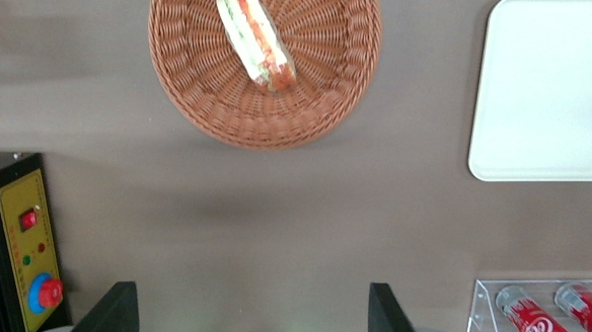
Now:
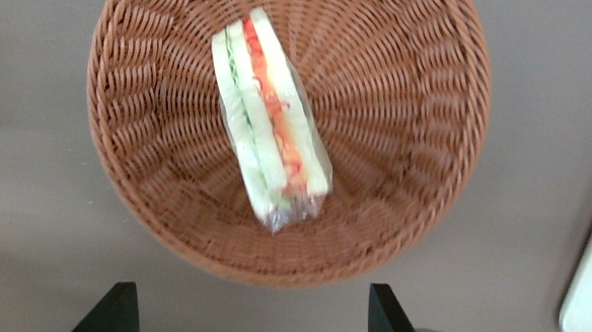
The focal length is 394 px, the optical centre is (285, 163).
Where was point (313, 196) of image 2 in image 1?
[280, 67]
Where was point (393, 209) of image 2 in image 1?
[339, 92]
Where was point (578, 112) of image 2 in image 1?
[448, 19]
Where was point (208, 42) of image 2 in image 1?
[214, 2]
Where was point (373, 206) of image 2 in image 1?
[328, 95]
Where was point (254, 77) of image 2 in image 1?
[242, 13]
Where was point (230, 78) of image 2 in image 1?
[229, 17]
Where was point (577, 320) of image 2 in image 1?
[479, 163]
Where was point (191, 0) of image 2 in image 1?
out of view
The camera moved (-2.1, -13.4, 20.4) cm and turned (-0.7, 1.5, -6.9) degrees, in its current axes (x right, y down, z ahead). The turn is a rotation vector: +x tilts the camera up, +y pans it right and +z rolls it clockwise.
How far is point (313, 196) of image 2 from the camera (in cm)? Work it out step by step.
Match in image 1: (280, 67)
Lens distortion: small
With the camera's turn undone = (280, 67) rotated by (0.7, -1.5, 6.9) degrees = (282, 61)
Parallax in y = 61 - 196 = -135 px
Pixels from centre = 61 - 163 = -102 px
Depth = (focal length * move down - pixels from centre * move ahead) / parallax = (394 * (-13.4) - (-102) * 20.4) / (-135) = (-5279.6 - (-2080.8)) / (-135) = -3198.8 / (-135) = 23.7 cm
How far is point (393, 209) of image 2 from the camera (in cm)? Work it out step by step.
Match in image 1: (339, 92)
Lens distortion: small
With the camera's turn undone = (339, 92) rotated by (0.7, -1.5, 6.9) degrees = (337, 94)
Parallax in y = 94 - 209 = -115 px
Pixels from centre = 94 - 163 = -69 px
Depth = (focal length * move down - pixels from centre * move ahead) / parallax = (394 * (-13.4) - (-69) * 20.4) / (-115) = (-5279.6 - (-1407.6)) / (-115) = -3872 / (-115) = 33.7 cm
